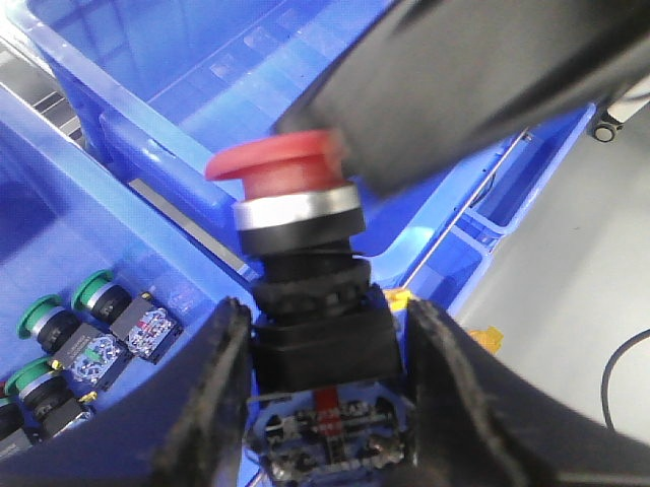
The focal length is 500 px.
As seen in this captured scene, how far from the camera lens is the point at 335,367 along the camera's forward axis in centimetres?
10.1

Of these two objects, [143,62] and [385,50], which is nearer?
[385,50]

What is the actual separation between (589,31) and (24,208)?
46.8 cm

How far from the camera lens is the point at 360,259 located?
113mm

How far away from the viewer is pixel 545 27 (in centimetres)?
7.4

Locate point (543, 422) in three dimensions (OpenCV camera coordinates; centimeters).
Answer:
(3.0, 2.8, 6.9)

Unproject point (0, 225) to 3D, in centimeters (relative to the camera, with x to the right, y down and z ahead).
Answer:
(-27.6, 0.4, 42.5)

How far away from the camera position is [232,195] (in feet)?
0.942

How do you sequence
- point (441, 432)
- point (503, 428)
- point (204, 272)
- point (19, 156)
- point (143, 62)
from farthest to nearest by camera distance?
point (143, 62)
point (19, 156)
point (204, 272)
point (441, 432)
point (503, 428)

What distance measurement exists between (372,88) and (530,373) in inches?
51.89

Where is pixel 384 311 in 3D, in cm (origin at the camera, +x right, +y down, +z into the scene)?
(1.2, 1.9, 10.2)

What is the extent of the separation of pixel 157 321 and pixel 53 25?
230mm

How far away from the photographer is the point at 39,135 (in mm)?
287

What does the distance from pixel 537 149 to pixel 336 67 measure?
131.6 cm

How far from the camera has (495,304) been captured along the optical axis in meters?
1.316

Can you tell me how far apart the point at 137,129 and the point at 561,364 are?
1240 mm

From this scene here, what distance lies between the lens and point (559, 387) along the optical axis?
1.220m

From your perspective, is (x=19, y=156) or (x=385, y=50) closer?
(x=385, y=50)

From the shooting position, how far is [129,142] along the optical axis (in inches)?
12.44

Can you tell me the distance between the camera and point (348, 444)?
0.102 metres

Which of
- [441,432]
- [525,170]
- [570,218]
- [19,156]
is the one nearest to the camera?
[441,432]

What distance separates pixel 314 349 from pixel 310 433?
0.019 m

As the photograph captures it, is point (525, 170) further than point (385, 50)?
Yes
